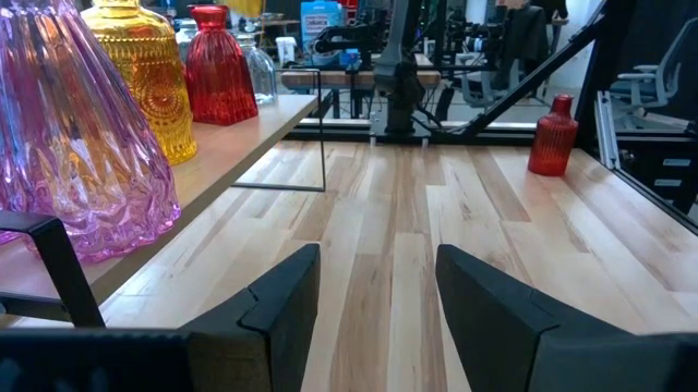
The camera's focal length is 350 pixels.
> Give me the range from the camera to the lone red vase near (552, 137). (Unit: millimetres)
564 mm
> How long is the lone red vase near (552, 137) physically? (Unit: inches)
5.2 in
